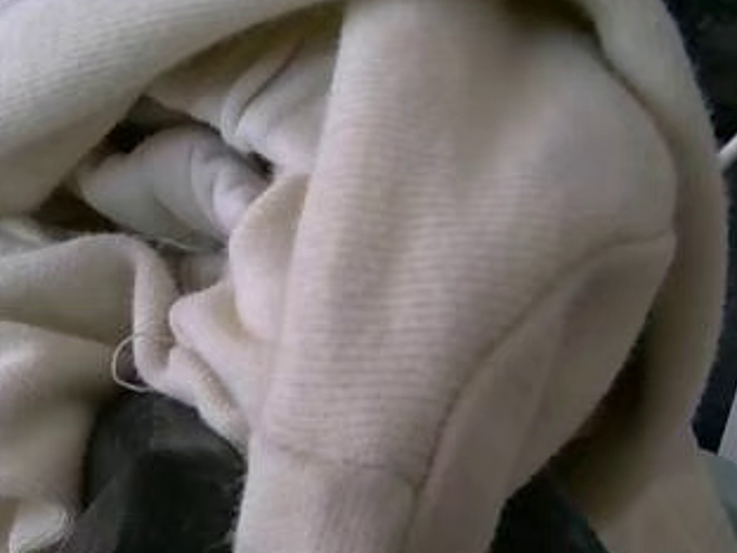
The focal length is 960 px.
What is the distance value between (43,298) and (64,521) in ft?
0.07

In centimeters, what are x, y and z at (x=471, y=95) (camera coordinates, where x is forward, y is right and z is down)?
(6.6, 0.7, -1.2)

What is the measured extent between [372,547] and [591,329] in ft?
0.07

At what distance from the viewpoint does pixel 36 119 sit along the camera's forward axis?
76 mm

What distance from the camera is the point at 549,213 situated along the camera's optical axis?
6.3 centimetres

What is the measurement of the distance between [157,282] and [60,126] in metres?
0.01

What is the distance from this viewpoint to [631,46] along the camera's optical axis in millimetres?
70

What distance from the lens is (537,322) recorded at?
0.06m

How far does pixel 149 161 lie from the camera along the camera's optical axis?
0.08 meters

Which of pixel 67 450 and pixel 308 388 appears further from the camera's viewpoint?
pixel 67 450

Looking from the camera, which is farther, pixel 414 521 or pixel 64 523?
pixel 64 523

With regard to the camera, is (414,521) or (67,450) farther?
(67,450)

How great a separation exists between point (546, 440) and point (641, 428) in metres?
0.02

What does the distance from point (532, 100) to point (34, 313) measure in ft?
0.15

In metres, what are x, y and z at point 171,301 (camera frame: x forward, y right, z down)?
(0.078, -0.016, 0.002)

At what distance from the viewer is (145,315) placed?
7.9 centimetres

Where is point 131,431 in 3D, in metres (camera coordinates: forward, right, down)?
(0.075, -0.019, 0.012)

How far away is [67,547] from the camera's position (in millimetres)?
60

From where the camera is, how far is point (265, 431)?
0.06m

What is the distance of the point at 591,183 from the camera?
65 mm

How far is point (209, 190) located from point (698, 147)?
1.48 inches
